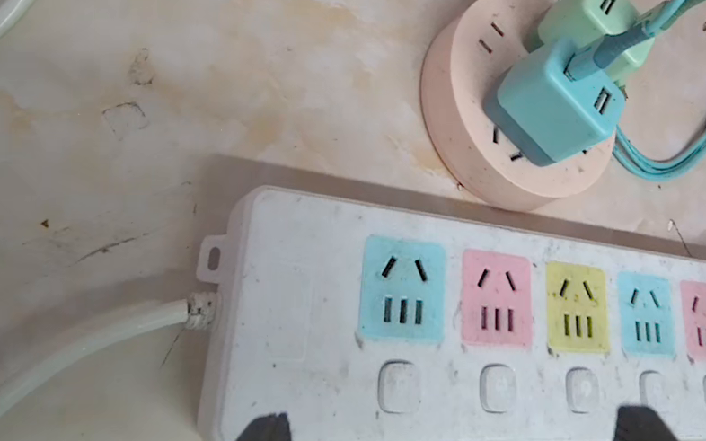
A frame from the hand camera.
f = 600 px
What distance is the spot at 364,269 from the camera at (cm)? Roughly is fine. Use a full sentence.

In this image, the depth of the spot at 364,269 is roughly 23 centimeters.

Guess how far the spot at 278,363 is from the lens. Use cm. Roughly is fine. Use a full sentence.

In camera coordinates, the spot at 278,363 has a depth of 21 centimeters.

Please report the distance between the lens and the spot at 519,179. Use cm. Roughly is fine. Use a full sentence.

From the viewpoint of this photo, the spot at 519,179 is 26 centimeters away.

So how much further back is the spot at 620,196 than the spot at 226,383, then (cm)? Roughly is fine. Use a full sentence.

Seen from the camera, the spot at 620,196 lies further off than the spot at 226,383 by about 12 centimeters.

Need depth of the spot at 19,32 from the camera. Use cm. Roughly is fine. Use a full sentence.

The spot at 19,32 appears at a camera distance of 23 centimeters.

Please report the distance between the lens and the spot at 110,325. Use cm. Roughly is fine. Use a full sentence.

Measured from the camera, the spot at 110,325 is 21 centimeters away.

